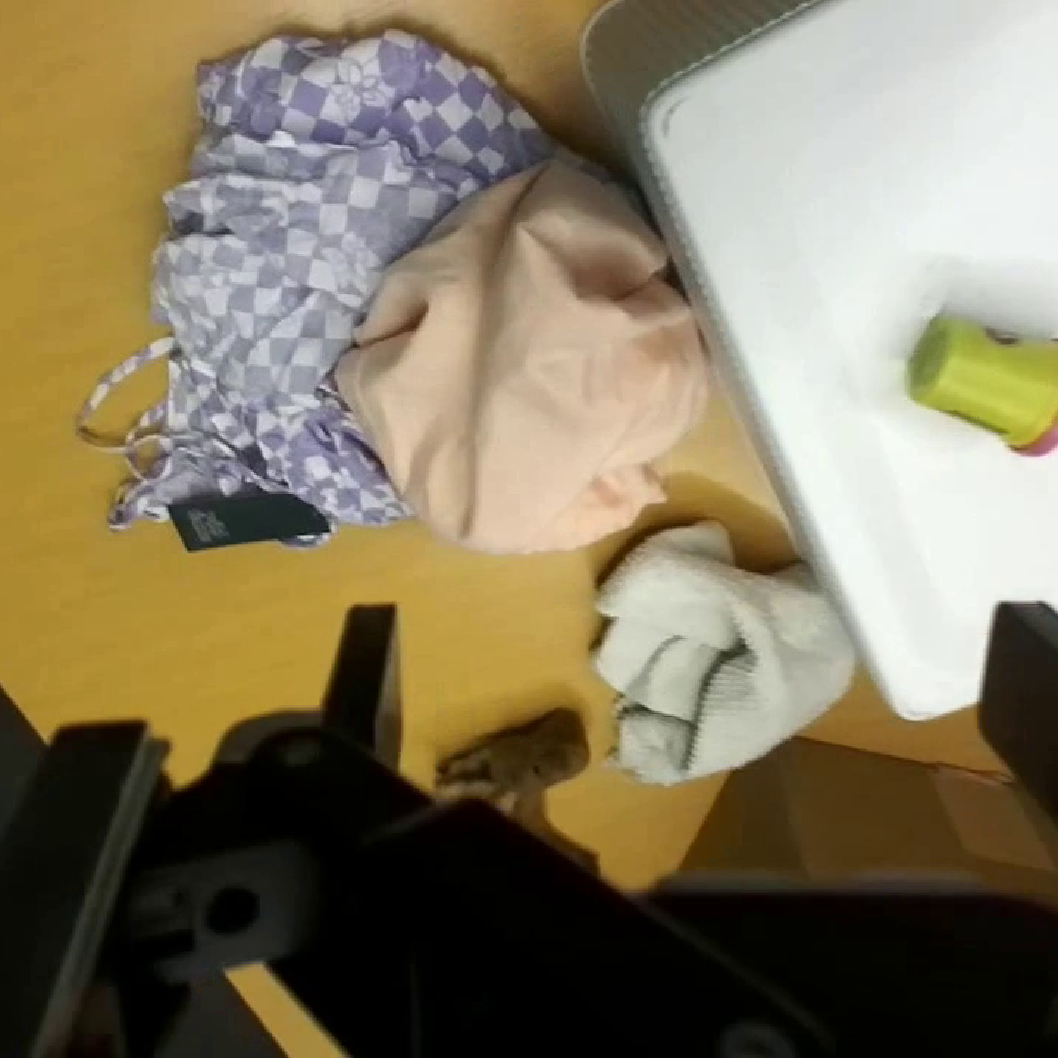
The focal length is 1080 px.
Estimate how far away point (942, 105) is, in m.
0.408
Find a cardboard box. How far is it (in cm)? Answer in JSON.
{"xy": [830, 801], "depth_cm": 75.2}
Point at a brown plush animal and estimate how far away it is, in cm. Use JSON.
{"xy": [520, 750], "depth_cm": 77.5}
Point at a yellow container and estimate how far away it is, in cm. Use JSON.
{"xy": [986, 381], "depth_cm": 42.8}
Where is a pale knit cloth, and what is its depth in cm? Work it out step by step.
Location: (720, 648)
Endpoints: (696, 524), (746, 763)
Size in pixels = √((746 - 696)² + (763 - 524)²) = 244 px
Real size ≈ 15.8 cm
Depth = focal length × real size / size in pixels = 1080 × 15.8 / 244 = 69.9 cm
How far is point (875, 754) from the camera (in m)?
0.803
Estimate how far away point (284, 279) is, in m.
0.545
